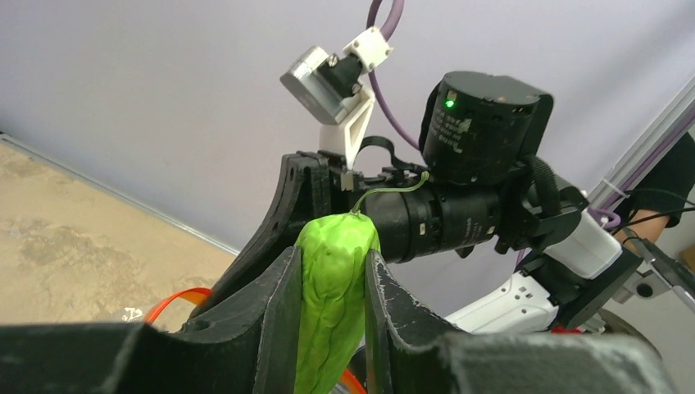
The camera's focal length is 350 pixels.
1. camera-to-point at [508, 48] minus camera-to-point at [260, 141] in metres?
-0.094 m.
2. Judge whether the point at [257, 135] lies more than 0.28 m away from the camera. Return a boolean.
True
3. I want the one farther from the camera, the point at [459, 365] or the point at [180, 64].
The point at [180, 64].
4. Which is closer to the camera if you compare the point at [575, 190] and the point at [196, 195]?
The point at [575, 190].
